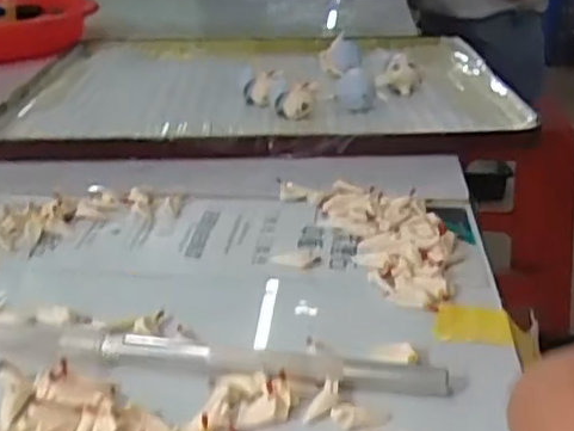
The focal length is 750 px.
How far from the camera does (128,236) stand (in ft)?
1.022

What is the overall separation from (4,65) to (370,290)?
1.415 ft

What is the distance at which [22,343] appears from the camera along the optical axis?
234mm

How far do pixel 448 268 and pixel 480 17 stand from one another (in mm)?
1138

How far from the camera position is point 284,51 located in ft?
1.885

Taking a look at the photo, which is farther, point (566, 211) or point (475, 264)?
point (566, 211)

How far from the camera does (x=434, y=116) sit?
426mm

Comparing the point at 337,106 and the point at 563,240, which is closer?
the point at 337,106

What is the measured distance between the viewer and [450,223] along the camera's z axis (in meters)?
0.315

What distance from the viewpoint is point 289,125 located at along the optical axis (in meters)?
0.435

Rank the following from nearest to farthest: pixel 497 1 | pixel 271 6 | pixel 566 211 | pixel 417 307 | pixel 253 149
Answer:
pixel 417 307 → pixel 253 149 → pixel 271 6 → pixel 497 1 → pixel 566 211

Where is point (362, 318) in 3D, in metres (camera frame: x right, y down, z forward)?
(0.025, 0.034, 0.251)

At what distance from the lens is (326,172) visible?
0.389 meters

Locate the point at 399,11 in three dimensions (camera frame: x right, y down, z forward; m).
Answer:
(0.158, -0.287, 1.050)

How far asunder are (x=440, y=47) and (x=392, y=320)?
369mm

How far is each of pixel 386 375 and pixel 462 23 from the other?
1.241 metres

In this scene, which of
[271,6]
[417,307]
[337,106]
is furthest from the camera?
[271,6]

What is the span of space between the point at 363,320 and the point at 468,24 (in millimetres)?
1198

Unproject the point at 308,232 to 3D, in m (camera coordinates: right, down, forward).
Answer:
(0.009, 0.007, 0.312)

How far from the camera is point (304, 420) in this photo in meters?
0.204

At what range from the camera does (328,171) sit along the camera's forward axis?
38.8 cm

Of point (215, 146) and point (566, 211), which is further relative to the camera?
point (566, 211)

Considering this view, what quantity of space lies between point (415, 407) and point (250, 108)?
0.934ft
